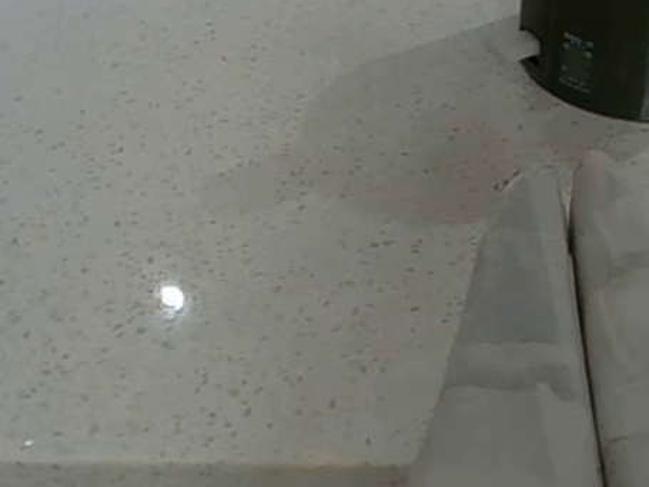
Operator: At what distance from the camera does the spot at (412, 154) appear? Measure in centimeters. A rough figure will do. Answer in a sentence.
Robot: In camera coordinates, the spot at (412, 154) has a depth of 46cm.
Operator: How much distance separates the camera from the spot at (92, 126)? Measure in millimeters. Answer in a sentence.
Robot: From where the picture was taken, the spot at (92, 126) is about 507mm away.
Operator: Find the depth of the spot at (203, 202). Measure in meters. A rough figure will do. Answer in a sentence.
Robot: The spot at (203, 202) lies at roughly 0.45m from the camera.
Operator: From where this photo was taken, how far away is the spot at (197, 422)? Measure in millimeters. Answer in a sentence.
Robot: The spot at (197, 422) has a depth from the camera of 360mm.
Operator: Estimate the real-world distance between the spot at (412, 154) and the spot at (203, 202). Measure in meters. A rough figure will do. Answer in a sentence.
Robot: The direct distance between the spot at (412, 154) and the spot at (203, 202) works out to 0.10m.
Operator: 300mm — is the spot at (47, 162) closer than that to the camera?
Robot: no
